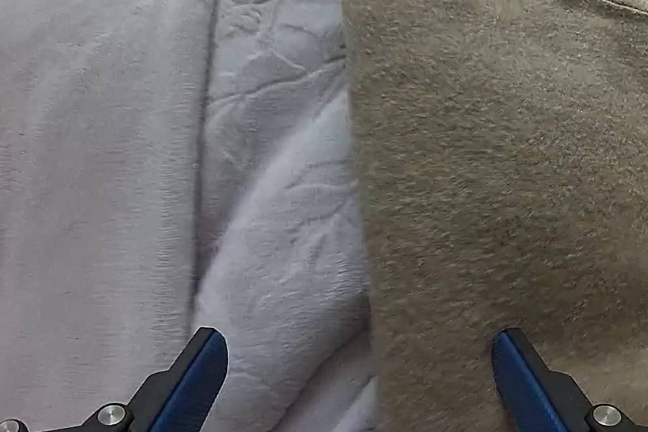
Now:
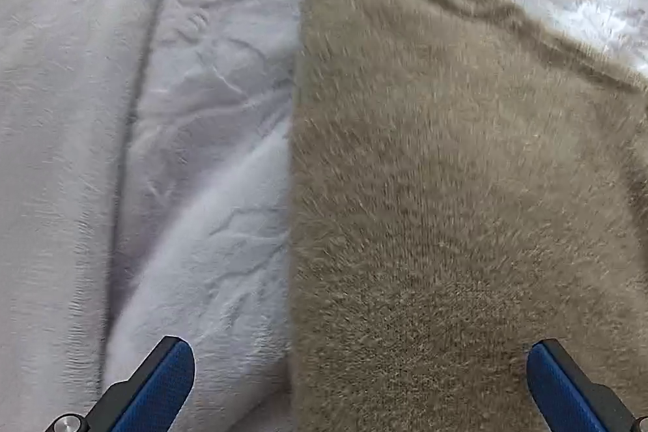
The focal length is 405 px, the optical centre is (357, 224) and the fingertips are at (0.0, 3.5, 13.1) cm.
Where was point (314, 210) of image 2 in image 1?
[376, 149]
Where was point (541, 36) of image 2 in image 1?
out of view
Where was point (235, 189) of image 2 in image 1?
[305, 149]
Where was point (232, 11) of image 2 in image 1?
[281, 3]
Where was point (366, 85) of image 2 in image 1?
[407, 37]
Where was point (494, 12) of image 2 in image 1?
out of view
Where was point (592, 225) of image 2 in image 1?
[629, 139]
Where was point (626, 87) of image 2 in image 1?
[644, 19]
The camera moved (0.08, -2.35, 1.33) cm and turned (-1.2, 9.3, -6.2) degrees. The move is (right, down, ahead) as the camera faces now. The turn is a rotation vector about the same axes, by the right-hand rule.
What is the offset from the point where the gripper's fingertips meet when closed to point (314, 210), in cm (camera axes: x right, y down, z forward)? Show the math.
Same point in image 1: (376, 149)
Lens distortion: small
With the camera's turn undone = (376, 149) rotated by (1.2, -9.3, 6.2) degrees = (319, 139)
Parallax in y = 139 - 210 = -71 px
Pixels from centre = 139 - 224 = -85 px
Depth = (focal length * move down - pixels from centre * move ahead) / parallax = (405 * (-2.35) - (-85) * 1.33) / (-71) = (-951.75 - (-113.05)) / (-71) = -838.7 / (-71) = 11.8 cm
Right of the camera = (x - centre x) * depth / focal length = (314 - 357) * 11.8 / 405 = -1.3 cm
Down from the camera = (y - centre y) * depth / focal length = (210 - 224) * 11.8 / 405 = -0.4 cm
Offset = (right, down, depth) - fingertips = (-1.3, -0.4, 11.8) - (0.0, 3.5, 13.1) = (-1.3, -3.9, -1.3) cm
Between the fingers? no
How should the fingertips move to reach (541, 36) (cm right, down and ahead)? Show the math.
Same point in image 1: out of view, so can't triangulate
Depth: about 15.4 cm
Right of the camera: about 8.3 cm
Down from the camera: about -8.4 cm
Offset = (right, down, depth) - fingertips = (8.3, -8.4, 15.4) - (0.0, 3.5, 13.1) = (8.3, -11.9, 2.3) cm
Between the fingers? no
